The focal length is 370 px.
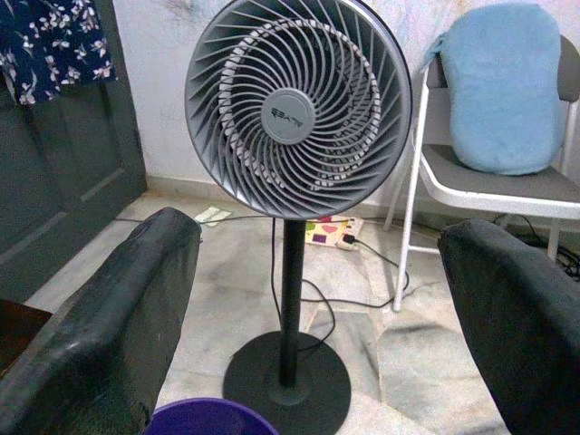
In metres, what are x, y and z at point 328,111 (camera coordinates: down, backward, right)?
(-0.113, -0.392, 0.041)

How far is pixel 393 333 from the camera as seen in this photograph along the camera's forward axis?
3.163ft

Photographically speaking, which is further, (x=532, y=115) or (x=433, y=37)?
(x=433, y=37)

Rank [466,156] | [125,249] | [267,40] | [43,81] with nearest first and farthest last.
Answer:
[125,249] < [267,40] < [43,81] < [466,156]

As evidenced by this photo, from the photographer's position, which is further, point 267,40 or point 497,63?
point 497,63

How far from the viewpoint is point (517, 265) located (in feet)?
0.24

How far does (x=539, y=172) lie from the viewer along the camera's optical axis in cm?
93.7

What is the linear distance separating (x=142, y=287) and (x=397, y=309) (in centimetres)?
104.0

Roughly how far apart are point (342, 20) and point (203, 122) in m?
0.19

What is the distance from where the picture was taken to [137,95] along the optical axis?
51.42 inches

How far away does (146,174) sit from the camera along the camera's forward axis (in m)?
1.46

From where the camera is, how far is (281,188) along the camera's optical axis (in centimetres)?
44.5

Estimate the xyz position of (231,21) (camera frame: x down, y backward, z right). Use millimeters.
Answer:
(-200, -375, -60)

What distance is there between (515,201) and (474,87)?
0.32 m

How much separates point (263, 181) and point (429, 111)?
843 mm

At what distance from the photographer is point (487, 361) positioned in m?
0.08

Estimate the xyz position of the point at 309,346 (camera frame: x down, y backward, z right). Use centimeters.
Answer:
(31.9, -90.6, 4.8)

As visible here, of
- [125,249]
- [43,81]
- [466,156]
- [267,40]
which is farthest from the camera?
[466,156]

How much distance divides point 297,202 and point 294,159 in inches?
2.01

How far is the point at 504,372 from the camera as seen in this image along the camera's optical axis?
0.07 m

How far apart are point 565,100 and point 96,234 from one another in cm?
143.8

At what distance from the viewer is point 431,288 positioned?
110.4 centimetres

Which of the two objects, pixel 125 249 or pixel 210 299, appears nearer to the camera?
pixel 125 249
